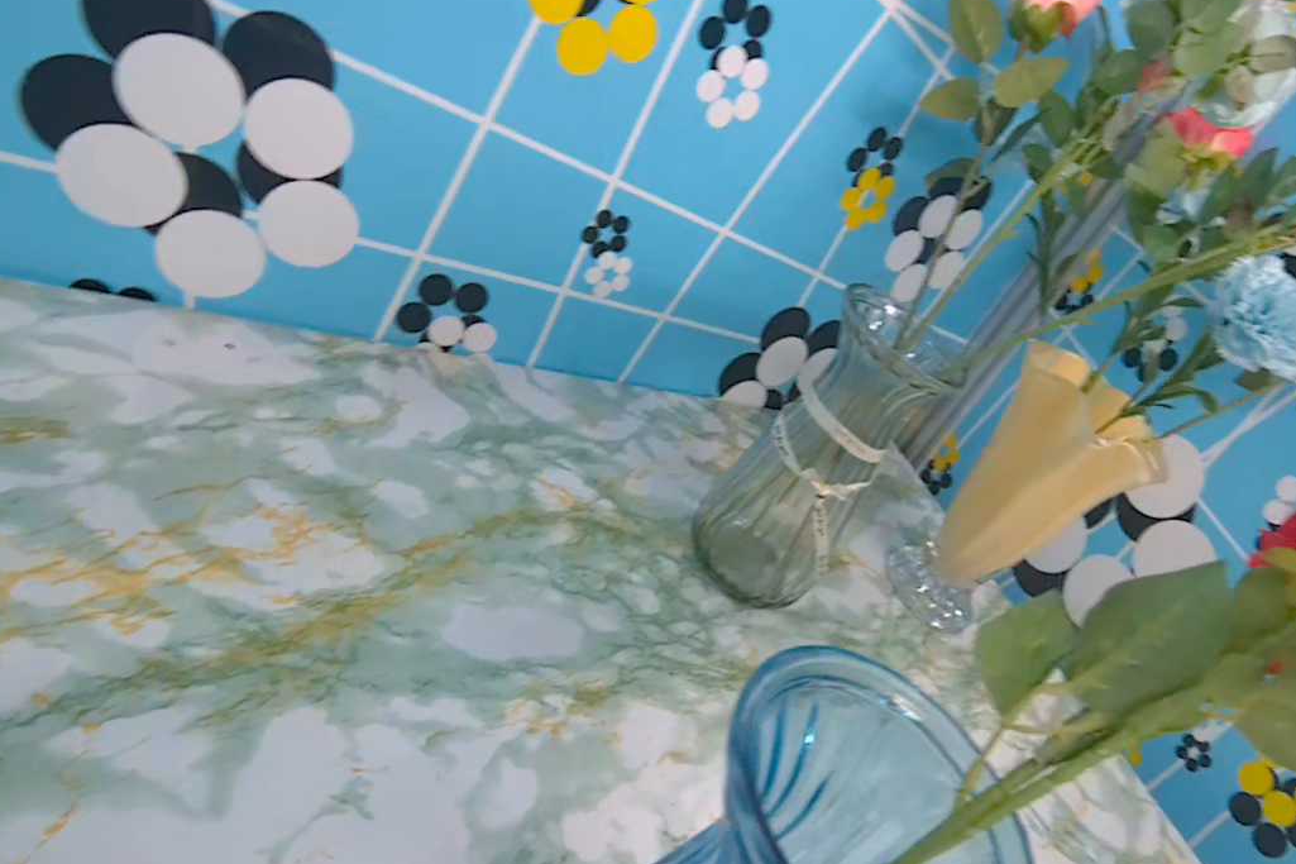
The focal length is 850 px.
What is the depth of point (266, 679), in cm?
39.5
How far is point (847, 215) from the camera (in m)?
0.75
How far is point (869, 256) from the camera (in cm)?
79.8
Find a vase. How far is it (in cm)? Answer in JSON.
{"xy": [798, 491], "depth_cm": 58.5}
